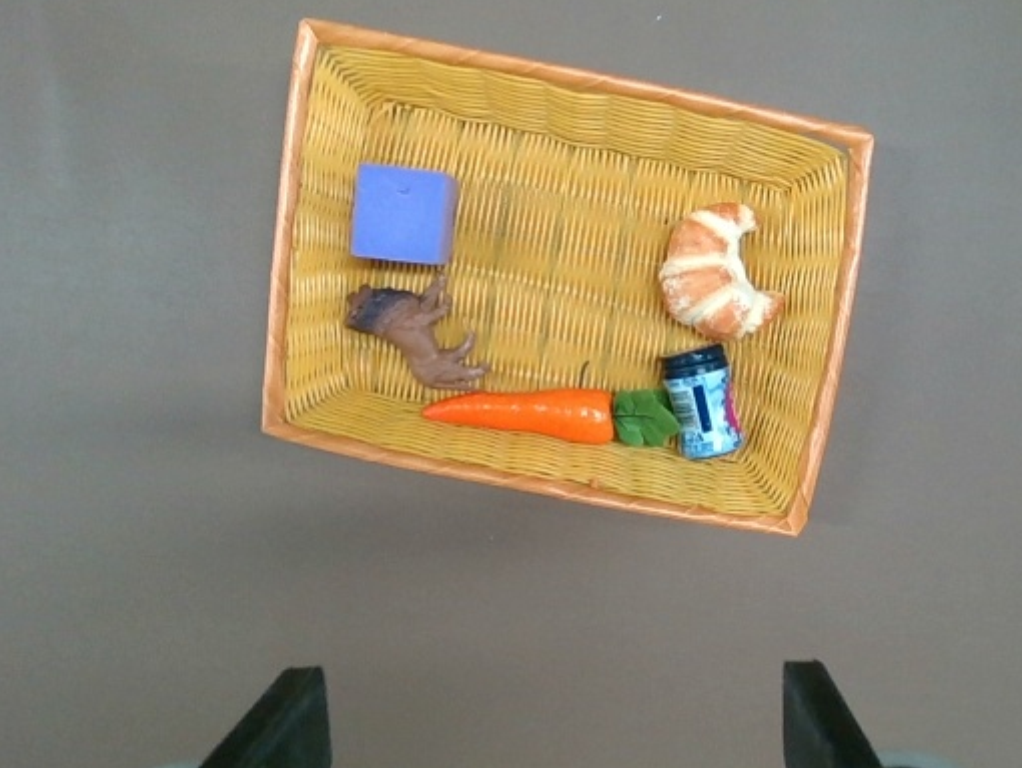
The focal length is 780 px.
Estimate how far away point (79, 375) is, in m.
0.58
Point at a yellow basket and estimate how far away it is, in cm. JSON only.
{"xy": [566, 79], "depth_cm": 50.4}
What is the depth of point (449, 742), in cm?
61.1
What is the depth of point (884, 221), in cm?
57.8
